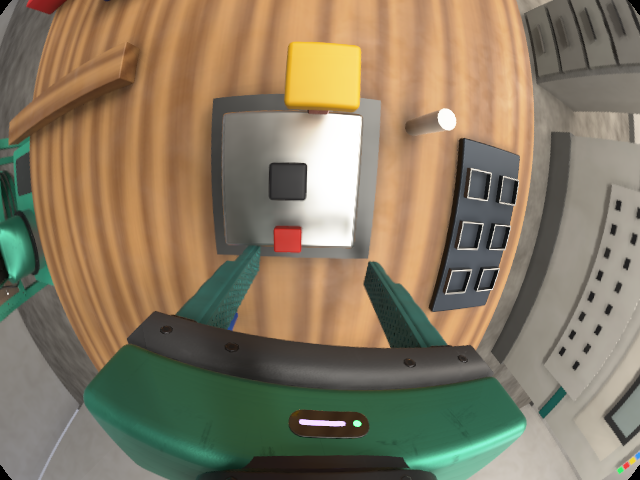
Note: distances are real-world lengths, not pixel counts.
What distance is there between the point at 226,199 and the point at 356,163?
0.11 metres

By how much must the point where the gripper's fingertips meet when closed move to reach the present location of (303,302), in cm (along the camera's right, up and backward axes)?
(-1.4, -5.2, -6.7)

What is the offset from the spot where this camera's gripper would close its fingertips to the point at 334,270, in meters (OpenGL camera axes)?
(0.022, -0.011, -0.055)

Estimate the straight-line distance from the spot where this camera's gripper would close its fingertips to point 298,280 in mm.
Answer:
64

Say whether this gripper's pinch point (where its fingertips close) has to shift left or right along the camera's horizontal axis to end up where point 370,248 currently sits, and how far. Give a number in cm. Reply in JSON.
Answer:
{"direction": "right", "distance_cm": 6.1}

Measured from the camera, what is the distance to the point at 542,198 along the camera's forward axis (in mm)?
1120

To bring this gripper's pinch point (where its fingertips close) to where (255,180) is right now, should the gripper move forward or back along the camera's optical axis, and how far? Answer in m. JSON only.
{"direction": "back", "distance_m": 0.032}

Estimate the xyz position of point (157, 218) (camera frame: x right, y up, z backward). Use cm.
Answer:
(-19.1, 2.5, -23.1)

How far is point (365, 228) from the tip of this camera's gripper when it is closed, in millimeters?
64

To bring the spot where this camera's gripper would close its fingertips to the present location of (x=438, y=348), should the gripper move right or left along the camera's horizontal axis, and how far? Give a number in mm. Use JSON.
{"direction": "right", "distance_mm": 52}

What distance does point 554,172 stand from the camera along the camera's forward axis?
100.1 cm

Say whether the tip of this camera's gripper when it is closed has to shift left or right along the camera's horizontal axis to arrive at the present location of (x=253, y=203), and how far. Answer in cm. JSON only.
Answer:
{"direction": "left", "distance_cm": 4.7}

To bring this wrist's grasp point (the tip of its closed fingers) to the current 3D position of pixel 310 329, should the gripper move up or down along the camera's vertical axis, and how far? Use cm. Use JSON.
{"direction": "down", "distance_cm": 9.2}

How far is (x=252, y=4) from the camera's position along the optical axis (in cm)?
15.6

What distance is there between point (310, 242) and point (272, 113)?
0.354ft

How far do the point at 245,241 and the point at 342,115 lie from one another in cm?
12.8

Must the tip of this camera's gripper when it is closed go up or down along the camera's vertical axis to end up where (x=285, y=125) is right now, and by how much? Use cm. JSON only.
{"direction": "up", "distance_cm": 10.9}

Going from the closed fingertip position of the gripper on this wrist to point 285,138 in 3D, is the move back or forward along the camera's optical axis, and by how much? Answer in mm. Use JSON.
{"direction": "back", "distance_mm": 41}

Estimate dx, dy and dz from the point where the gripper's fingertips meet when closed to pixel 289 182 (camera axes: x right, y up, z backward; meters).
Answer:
(-0.016, 0.064, 0.043)

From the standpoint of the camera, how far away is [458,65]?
18.6cm
